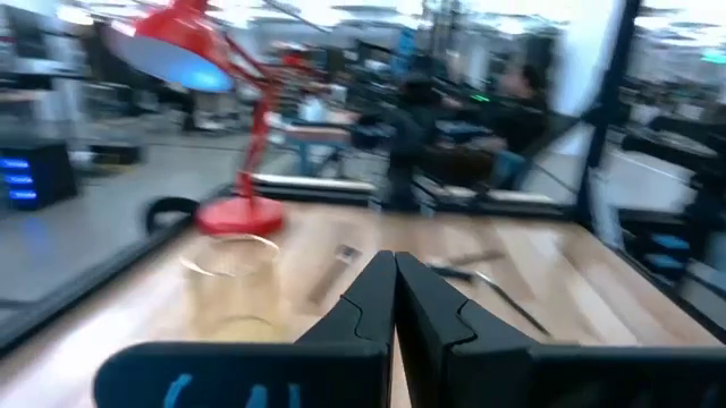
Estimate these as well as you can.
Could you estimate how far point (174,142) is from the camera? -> 5.17m
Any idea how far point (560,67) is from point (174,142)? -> 4.93m
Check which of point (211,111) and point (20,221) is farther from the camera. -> Point (211,111)
